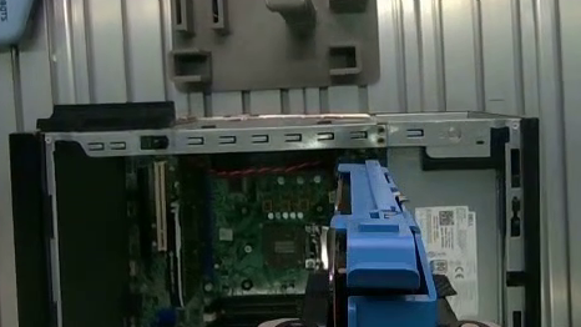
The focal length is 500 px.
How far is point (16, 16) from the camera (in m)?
0.474
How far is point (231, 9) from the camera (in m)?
0.496
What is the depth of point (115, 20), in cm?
50.8
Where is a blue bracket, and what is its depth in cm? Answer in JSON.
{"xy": [388, 272], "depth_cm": 12.1}
